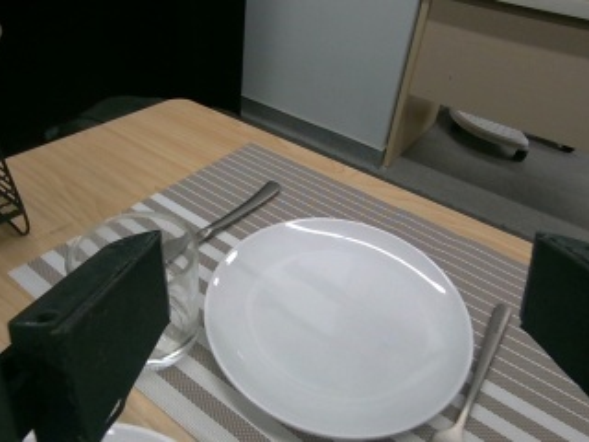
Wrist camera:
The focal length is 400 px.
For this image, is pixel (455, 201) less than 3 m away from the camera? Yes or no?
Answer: Yes.
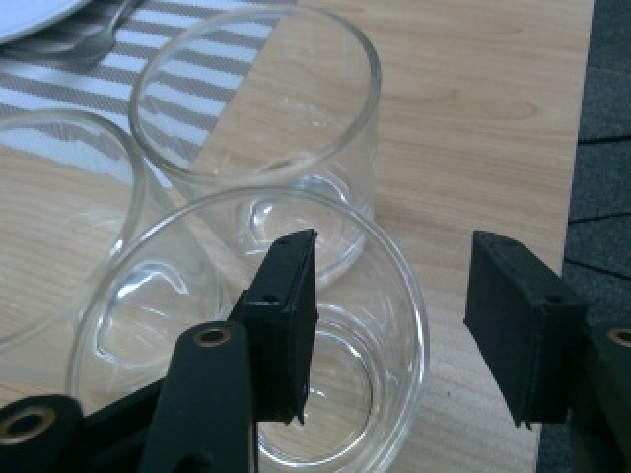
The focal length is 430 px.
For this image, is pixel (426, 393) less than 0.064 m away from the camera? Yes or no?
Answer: No.
